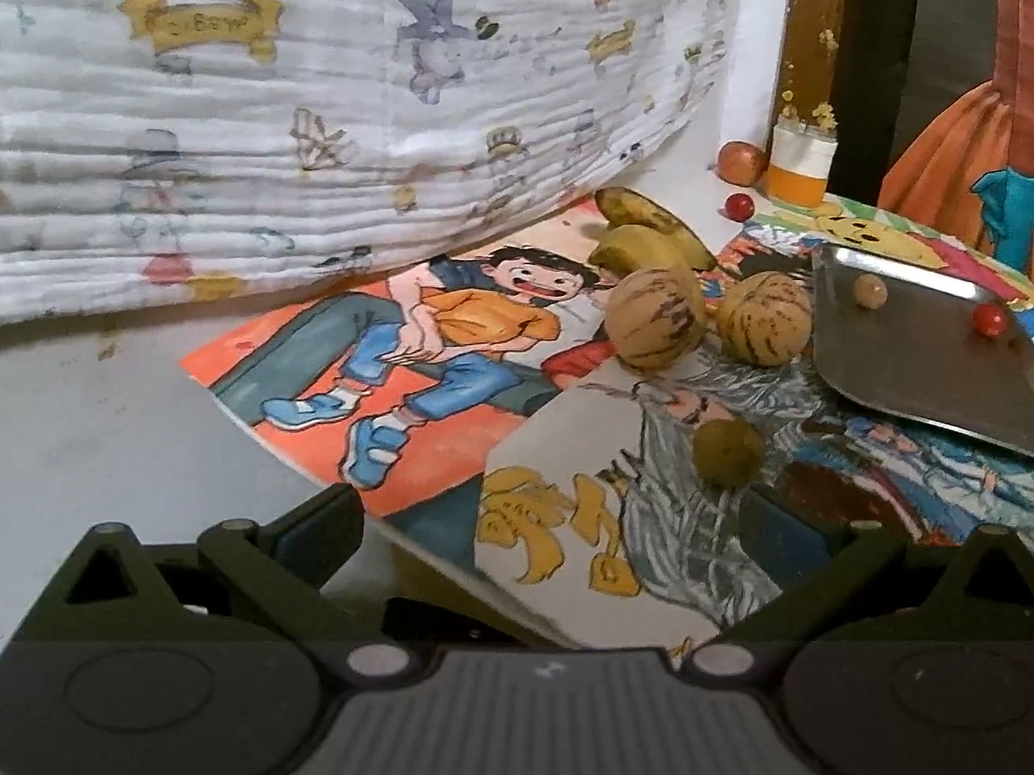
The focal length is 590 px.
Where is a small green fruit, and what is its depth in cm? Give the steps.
Position in the image: (728, 452)
Edge pixels: (726, 416), (730, 490)
Span in pixels = sqrt((730 - 726)**2 + (490 - 416)**2) = 74 px
Actual span ~ 2.9 cm
Distance from the camera = focal length * actual span / span in pixels = 590 * 2.9 / 74 = 23.1 cm
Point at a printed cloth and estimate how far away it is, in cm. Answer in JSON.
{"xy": [268, 36], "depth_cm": 20.6}
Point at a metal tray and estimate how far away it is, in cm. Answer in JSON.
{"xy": [935, 369], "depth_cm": 34.7}
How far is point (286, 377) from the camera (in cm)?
25.5
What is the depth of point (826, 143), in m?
0.64
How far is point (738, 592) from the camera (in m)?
0.18
